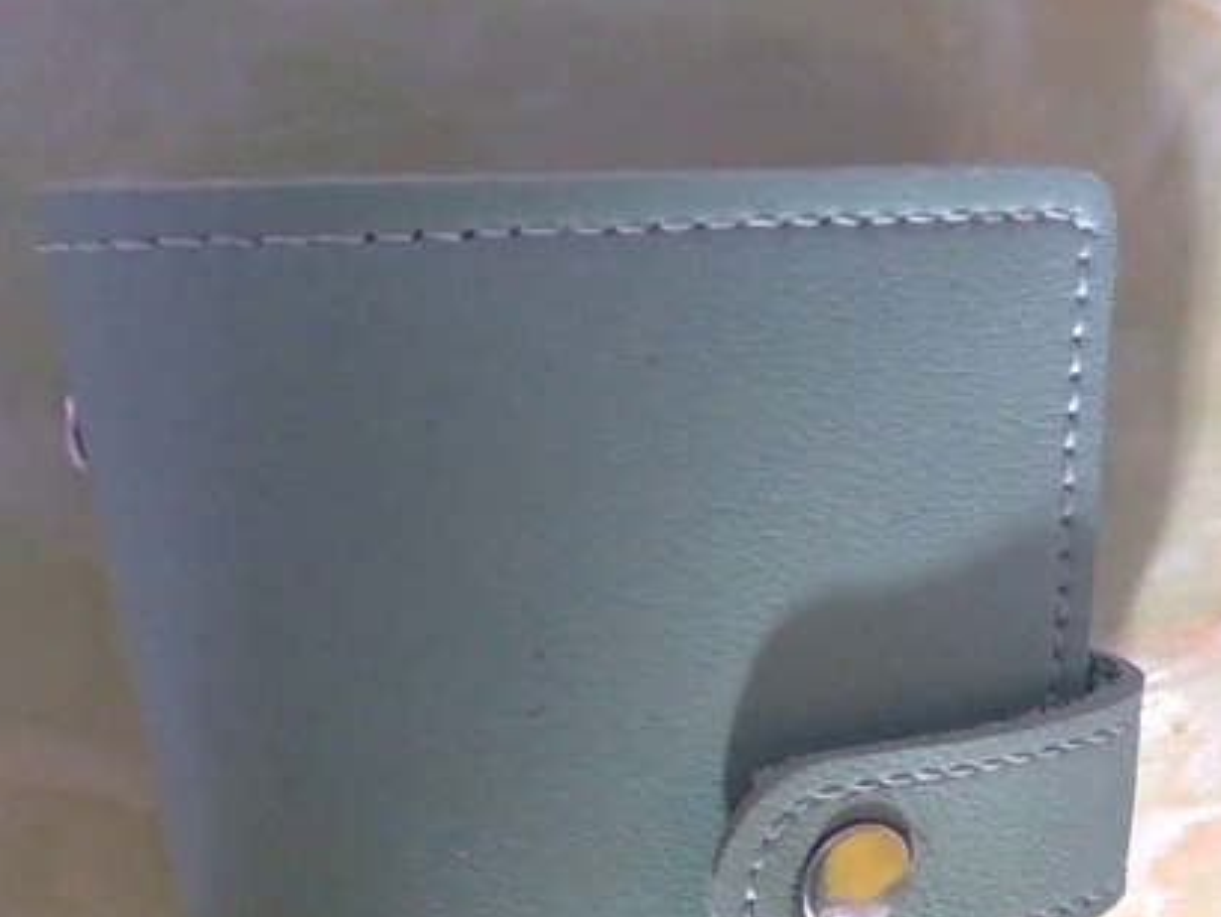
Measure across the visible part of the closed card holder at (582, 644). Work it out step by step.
Physical size ≈ 7.6 cm
Opposite edges: (155, 760), (1138, 740)
Size in the image = √((1138 - 155)² + (760 - 740)²) = 983 px
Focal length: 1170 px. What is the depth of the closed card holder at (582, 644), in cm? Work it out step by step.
Depth = focal length × physical size / size in the image = 1170 × 7.6 / 983 = 9.0 cm
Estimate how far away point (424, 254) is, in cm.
7.3
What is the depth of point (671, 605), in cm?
8.4
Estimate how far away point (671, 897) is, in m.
0.09
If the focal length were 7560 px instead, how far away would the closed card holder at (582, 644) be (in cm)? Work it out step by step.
Depth = focal length × physical size / size in the image = 7560 × 7.6 / 983 = 58.4 cm
